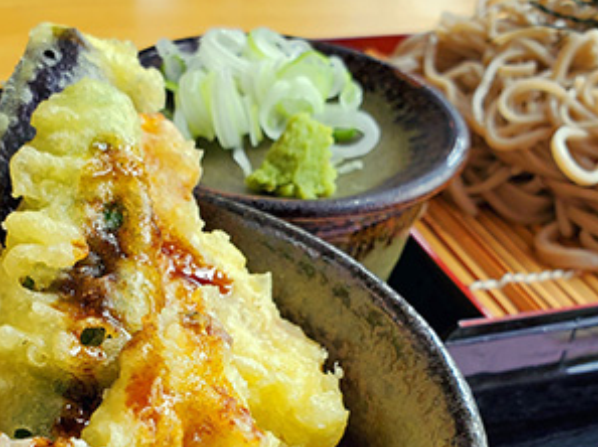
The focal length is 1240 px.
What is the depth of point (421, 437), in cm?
21.2
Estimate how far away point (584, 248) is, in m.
0.42
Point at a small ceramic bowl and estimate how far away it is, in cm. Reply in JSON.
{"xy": [381, 172], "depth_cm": 35.5}
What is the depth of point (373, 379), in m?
0.23
